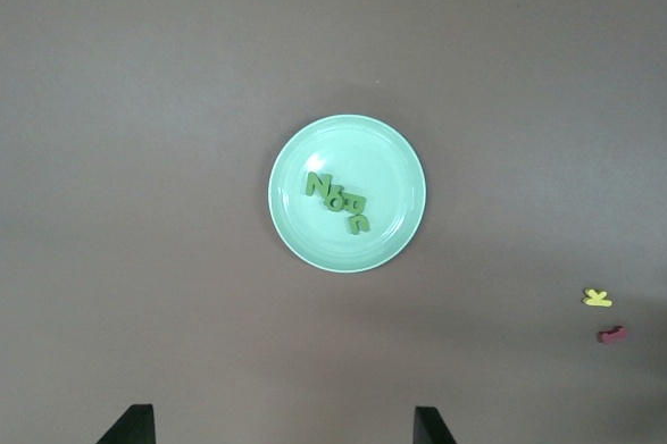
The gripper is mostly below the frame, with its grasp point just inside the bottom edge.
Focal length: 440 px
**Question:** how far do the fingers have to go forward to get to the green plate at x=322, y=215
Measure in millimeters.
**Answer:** 432 mm

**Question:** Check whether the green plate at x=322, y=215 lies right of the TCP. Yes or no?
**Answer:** yes

